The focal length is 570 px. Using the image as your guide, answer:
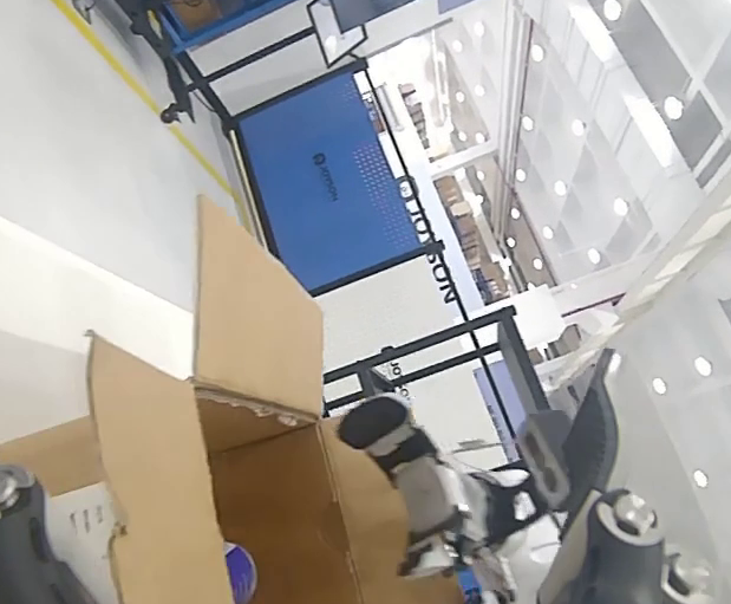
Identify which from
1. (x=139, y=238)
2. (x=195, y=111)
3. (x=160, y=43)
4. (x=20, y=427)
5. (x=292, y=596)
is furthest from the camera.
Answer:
(x=195, y=111)

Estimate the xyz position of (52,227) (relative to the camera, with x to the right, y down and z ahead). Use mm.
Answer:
(-881, -211, 1536)

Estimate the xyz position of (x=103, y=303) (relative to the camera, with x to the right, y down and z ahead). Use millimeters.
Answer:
(-258, 1, 540)

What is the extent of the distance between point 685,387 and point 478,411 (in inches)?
150.90

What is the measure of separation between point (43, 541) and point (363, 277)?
349.9 centimetres

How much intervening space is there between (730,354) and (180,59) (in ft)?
19.294

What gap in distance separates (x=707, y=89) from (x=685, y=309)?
2.247 m

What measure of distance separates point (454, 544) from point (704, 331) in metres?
6.709

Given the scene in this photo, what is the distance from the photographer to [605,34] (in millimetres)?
5431

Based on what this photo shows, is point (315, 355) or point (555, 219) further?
point (555, 219)

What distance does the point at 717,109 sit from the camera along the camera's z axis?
200.99 inches

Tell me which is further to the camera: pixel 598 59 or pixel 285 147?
pixel 598 59

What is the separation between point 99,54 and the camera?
2.242 meters

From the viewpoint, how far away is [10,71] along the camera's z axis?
157.2 cm

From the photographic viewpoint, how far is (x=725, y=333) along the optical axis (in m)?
6.028

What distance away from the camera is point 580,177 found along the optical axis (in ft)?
20.290

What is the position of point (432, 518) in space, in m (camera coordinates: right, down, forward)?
(0.049, 0.158, 0.411)

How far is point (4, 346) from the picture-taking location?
39.3cm

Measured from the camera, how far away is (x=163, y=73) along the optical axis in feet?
9.910

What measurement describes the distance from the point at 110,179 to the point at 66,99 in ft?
0.954

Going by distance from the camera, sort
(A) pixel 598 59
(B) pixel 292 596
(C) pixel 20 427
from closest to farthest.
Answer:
1. (C) pixel 20 427
2. (B) pixel 292 596
3. (A) pixel 598 59

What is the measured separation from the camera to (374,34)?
3639 mm
